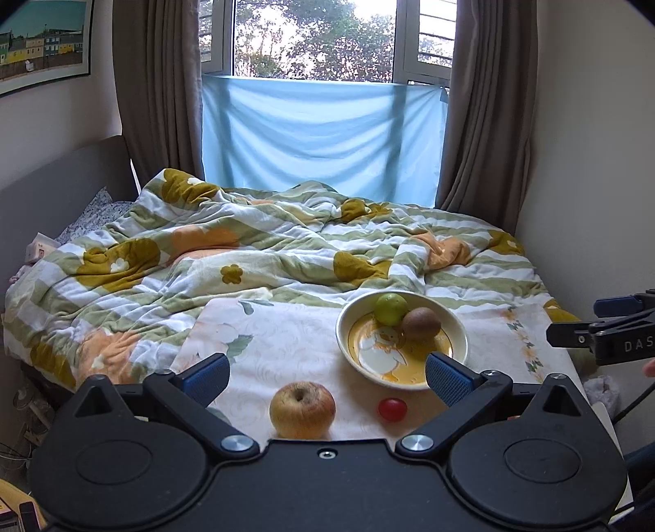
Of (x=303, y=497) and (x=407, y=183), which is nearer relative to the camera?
(x=303, y=497)

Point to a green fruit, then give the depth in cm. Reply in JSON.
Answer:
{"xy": [392, 308], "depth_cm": 44.3}

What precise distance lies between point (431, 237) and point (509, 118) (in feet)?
2.57

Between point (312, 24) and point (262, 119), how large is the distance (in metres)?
0.59

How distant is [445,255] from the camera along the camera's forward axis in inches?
38.41

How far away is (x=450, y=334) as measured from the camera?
43.9 centimetres

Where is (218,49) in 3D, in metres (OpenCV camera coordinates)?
(-0.564, -1.225, 1.151)

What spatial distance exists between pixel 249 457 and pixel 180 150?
161.6 centimetres

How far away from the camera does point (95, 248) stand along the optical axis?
31.76 inches

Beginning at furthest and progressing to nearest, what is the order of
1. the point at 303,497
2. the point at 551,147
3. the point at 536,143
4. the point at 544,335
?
1. the point at 536,143
2. the point at 551,147
3. the point at 544,335
4. the point at 303,497

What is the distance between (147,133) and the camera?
1.23m

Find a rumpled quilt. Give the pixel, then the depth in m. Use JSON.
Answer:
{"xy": [246, 254], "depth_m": 0.874}

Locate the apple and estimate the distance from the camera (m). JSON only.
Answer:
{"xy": [302, 409], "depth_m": 0.287}

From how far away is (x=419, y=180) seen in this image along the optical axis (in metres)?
1.53

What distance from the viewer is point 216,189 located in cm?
104.2

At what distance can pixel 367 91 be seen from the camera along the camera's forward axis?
50.10 inches

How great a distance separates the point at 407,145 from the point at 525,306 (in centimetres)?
119.2

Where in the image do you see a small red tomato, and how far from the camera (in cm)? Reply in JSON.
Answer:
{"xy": [392, 409], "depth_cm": 33.2}

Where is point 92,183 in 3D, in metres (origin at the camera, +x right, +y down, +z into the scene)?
(-1.094, -0.477, 1.051)

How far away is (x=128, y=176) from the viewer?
131.3 cm

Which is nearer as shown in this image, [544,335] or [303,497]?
[303,497]

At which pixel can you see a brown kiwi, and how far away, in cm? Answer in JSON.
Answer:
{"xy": [421, 323], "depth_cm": 42.0}

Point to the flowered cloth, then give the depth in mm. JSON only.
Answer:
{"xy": [287, 332], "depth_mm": 457}
